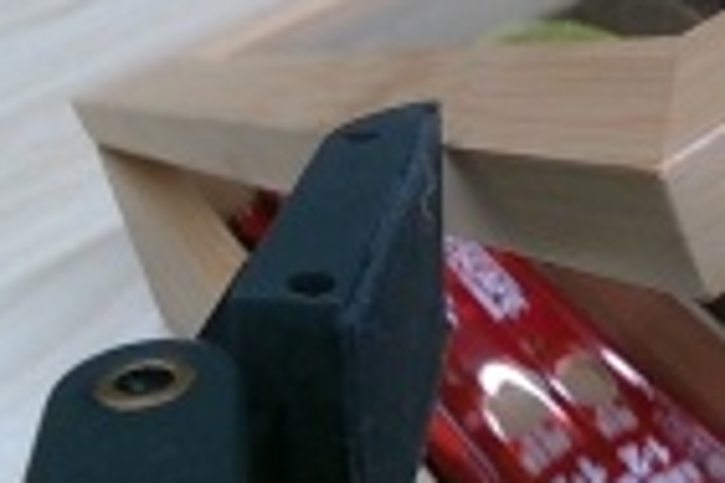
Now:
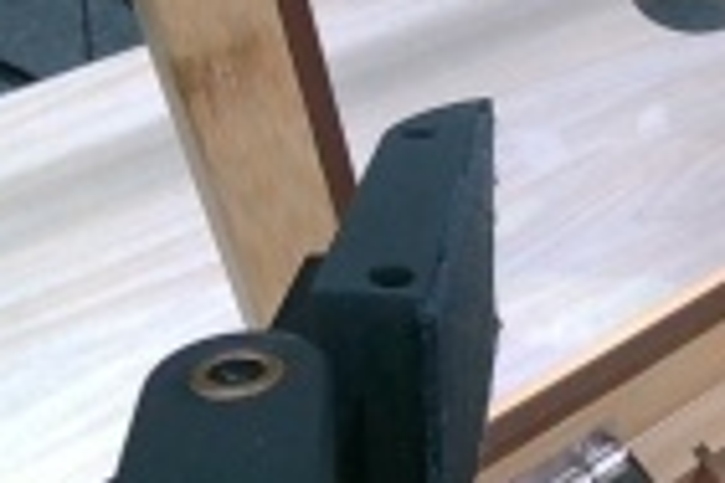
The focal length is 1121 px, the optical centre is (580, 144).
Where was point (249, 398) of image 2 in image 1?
on the gripper
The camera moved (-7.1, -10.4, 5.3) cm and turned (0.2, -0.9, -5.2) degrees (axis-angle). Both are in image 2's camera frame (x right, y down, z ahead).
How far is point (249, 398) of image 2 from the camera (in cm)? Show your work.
Same point in image 1: it moves with the camera, so can't triangulate
Depth by eye ≈ 6.8 cm
